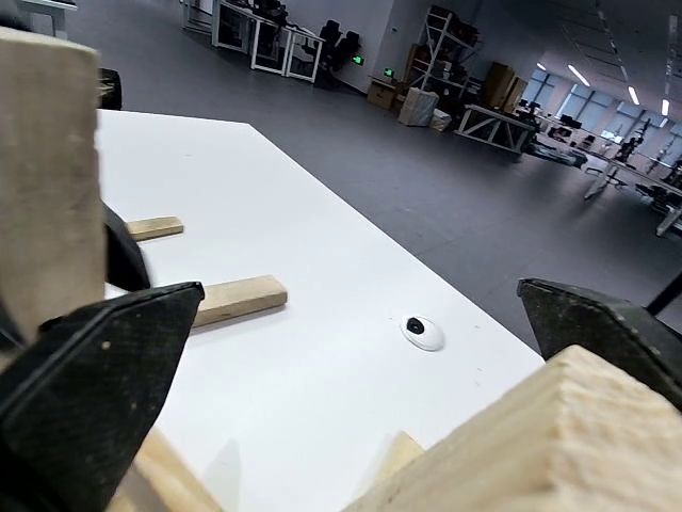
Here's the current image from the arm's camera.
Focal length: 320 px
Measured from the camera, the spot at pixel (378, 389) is 11.8 inches away.
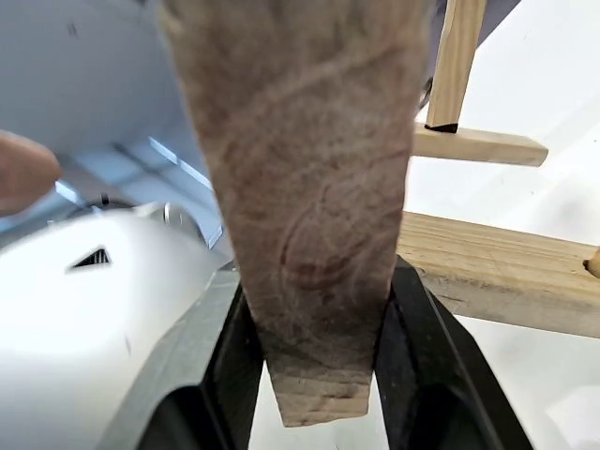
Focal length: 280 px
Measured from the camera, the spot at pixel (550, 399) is 7.4 inches away.
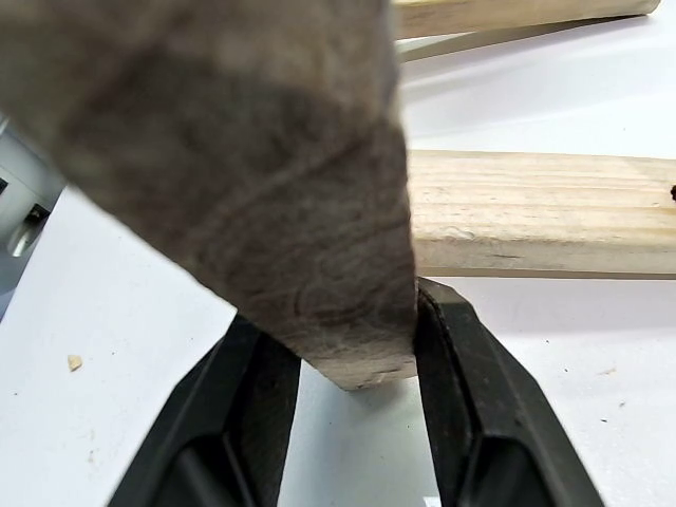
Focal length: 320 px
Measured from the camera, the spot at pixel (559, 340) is 4.4 inches away.
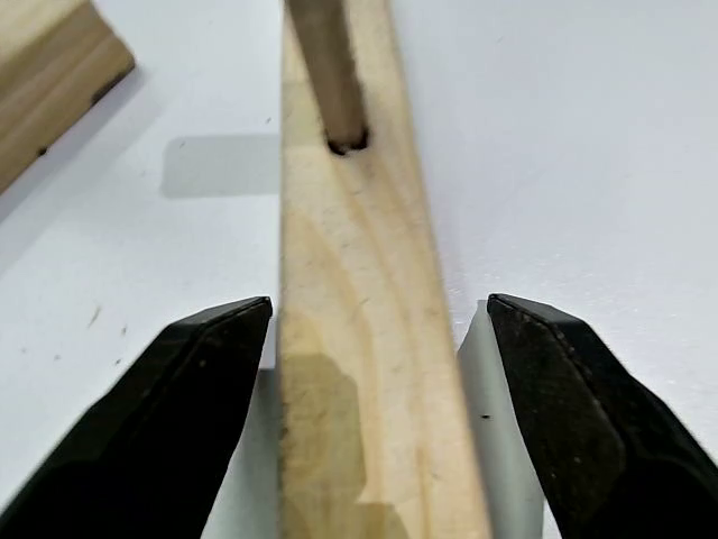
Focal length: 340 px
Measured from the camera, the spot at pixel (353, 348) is 3.3 inches away.
